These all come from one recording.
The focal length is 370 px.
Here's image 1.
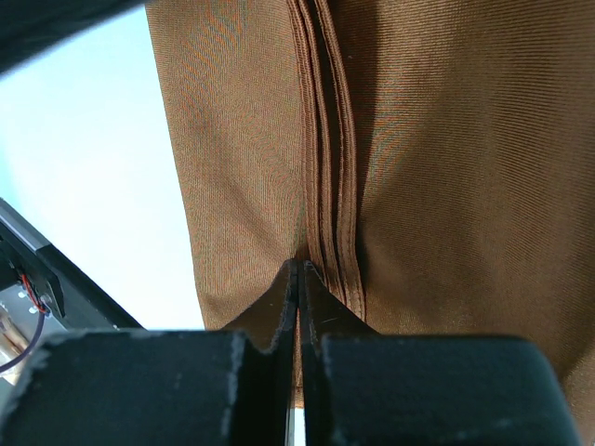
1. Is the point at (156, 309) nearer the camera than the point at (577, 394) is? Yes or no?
no
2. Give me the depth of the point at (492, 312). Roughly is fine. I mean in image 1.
12 centimetres
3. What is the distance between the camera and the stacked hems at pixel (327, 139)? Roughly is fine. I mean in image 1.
12 centimetres
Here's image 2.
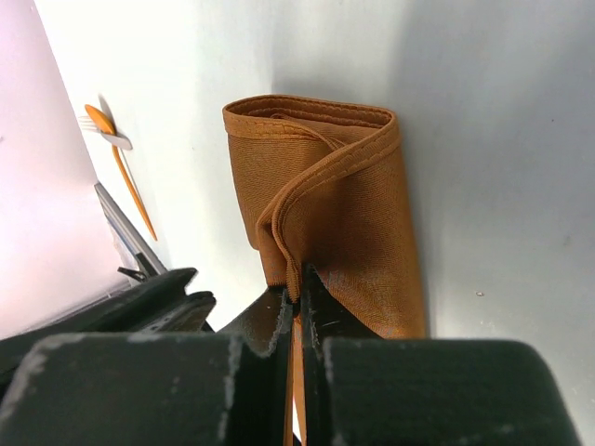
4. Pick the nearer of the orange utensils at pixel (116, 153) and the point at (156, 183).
the point at (156, 183)
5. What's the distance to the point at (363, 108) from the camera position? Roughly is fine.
12 centimetres
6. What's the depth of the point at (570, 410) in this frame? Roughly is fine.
11 centimetres
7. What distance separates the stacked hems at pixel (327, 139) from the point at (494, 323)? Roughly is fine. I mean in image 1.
9 centimetres
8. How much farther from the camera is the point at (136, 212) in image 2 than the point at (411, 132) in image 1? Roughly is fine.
39 centimetres
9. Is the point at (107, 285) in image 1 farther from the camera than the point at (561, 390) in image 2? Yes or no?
yes
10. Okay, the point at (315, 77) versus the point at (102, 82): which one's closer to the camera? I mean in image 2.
the point at (315, 77)
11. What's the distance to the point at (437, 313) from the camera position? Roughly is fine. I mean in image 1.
13 centimetres
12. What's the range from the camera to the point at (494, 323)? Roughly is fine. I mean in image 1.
12 centimetres
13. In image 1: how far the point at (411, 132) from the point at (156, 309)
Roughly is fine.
25 centimetres
